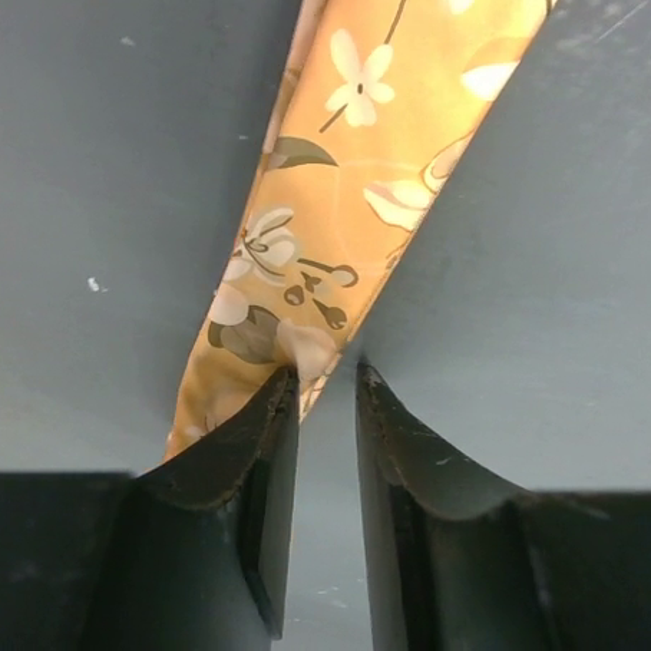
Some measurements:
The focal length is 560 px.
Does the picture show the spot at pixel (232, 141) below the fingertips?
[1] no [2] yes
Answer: 1
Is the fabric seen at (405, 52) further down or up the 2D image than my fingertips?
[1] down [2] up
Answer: 2
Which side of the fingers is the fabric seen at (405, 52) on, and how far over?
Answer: right 1.3 cm
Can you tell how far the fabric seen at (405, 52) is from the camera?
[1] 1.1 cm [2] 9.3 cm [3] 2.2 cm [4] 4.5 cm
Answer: 2
